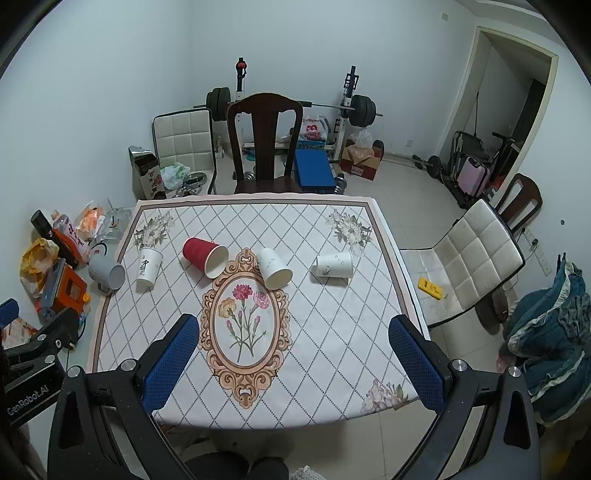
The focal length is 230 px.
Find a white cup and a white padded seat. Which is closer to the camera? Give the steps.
White cup: at (276, 274), depth ≈ 52.9 cm
White padded seat: at (479, 255), depth ≈ 81.5 cm
Depths: 52.9 < 81.5
Answer: white cup
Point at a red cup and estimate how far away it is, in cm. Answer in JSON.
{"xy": [210, 257], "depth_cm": 54.6}
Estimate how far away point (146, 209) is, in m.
0.710
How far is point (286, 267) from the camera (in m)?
0.536
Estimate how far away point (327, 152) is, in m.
2.263
